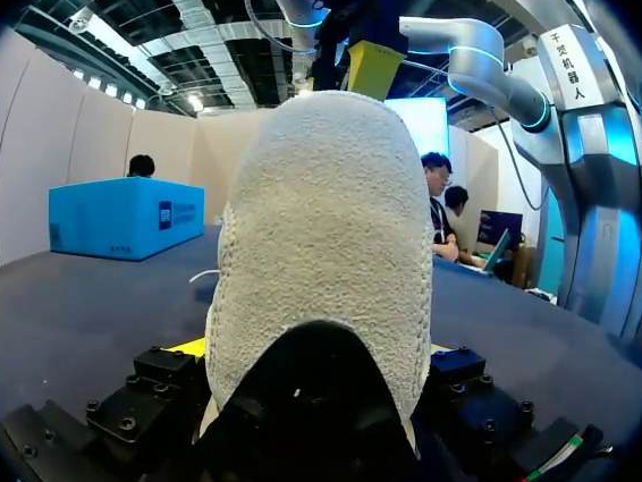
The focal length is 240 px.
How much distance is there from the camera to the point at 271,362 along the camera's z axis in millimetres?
53

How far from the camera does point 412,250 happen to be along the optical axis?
64mm

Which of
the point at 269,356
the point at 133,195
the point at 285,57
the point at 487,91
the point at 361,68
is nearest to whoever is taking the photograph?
the point at 269,356

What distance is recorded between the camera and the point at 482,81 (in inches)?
12.01

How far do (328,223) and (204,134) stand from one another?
2905 millimetres

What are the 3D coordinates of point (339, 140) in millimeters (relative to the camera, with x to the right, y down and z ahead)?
(6, -29, 65)

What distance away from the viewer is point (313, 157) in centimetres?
6.4

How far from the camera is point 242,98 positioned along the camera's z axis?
4.448 m

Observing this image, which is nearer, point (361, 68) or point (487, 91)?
point (361, 68)

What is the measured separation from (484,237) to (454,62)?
243.1 centimetres

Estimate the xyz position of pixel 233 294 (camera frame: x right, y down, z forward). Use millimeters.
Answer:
(-24, 14, 61)

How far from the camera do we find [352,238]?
0.061 metres

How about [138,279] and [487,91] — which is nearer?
[138,279]

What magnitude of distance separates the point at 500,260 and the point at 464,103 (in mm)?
2991

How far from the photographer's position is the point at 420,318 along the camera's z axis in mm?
62

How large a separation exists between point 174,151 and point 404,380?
286.4cm

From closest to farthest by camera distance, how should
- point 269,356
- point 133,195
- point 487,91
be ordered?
point 269,356 < point 133,195 < point 487,91

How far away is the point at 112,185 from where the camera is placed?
11.16 inches

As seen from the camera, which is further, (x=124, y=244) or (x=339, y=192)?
(x=124, y=244)

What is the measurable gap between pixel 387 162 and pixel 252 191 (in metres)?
0.040

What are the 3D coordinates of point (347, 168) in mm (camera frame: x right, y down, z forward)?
(7, -20, 64)

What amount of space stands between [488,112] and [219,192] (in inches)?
161.65

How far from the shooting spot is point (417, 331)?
0.061 metres
